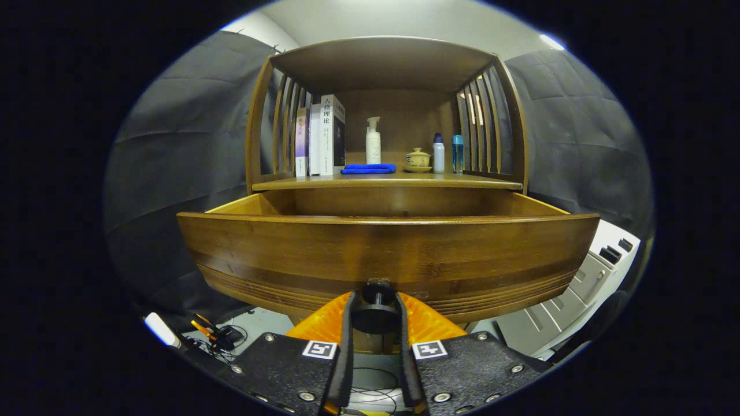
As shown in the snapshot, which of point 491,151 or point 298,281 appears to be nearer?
point 298,281

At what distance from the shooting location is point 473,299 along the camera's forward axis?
14.6cm

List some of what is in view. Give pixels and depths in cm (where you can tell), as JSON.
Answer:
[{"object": "countertop", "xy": [387, 181], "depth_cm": 29.8}, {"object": "folded blue cloth", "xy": [367, 169], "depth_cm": 49.3}, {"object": "lidded tea bowl", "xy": [418, 159], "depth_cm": 51.2}, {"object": "round dark knob", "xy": [376, 312], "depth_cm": 11.1}, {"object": "wooden cabinet", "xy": [384, 63]}, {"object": "white pump bottle", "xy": [373, 141], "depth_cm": 51.3}]

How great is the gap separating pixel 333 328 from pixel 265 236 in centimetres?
10.5

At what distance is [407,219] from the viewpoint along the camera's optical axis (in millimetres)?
130

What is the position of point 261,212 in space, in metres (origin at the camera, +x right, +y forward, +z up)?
(-0.221, 0.323, 0.006)

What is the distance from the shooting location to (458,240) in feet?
0.422

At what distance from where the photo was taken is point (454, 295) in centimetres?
14.6

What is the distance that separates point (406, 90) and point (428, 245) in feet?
2.253

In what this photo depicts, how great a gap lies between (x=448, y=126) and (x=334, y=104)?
40.8cm

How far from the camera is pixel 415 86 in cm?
50.4

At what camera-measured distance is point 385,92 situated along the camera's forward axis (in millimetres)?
547

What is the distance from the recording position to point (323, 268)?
0.480 feet

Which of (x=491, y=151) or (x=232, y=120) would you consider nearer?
(x=491, y=151)

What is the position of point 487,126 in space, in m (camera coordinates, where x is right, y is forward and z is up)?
(0.295, 0.379, 0.269)

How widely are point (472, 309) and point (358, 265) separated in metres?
0.126

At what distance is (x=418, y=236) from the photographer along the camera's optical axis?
13.0 centimetres

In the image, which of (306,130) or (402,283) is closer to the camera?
(402,283)
